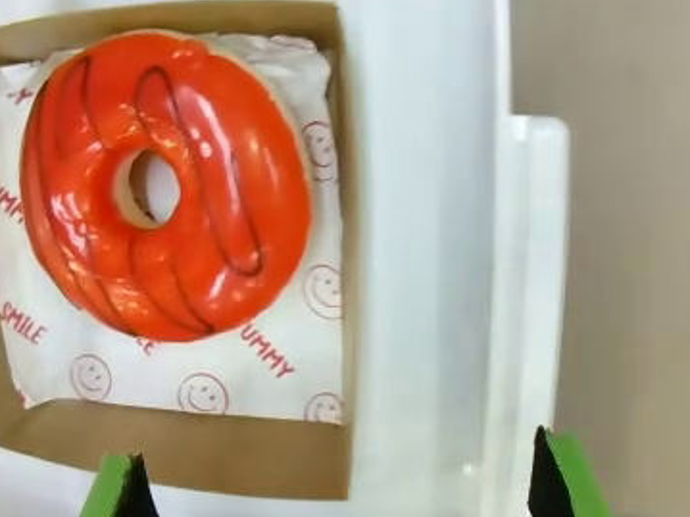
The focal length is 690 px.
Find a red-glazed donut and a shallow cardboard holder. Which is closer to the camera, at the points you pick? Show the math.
Red-glazed donut: at (181, 279), depth ≈ 19.2 cm
Shallow cardboard holder: at (241, 456), depth ≈ 22.4 cm
Compare the depths: 19.2 < 22.4
Closer: red-glazed donut
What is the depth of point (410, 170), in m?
0.21
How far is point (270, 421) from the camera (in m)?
0.23
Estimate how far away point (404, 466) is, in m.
0.23
